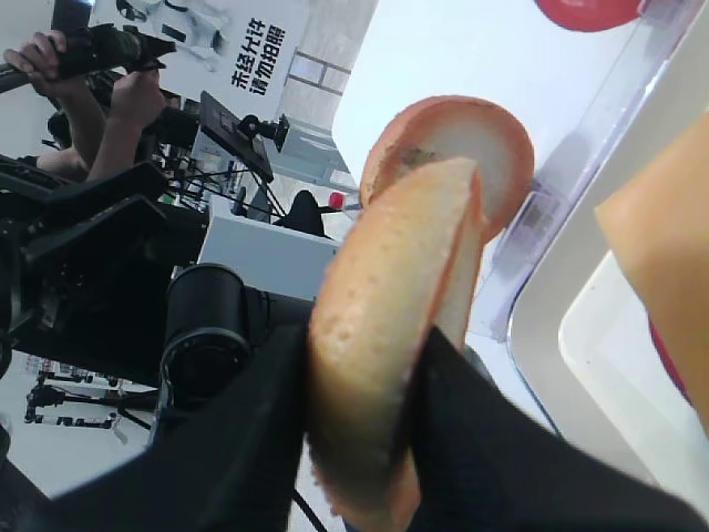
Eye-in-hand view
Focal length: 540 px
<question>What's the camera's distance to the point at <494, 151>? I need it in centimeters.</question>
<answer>28.8 cm</answer>
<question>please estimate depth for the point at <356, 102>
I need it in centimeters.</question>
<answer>63.0 cm</answer>
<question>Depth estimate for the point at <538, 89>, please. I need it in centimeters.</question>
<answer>33.9 cm</answer>
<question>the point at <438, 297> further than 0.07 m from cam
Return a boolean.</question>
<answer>True</answer>
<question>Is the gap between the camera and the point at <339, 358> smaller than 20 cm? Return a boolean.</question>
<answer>True</answer>
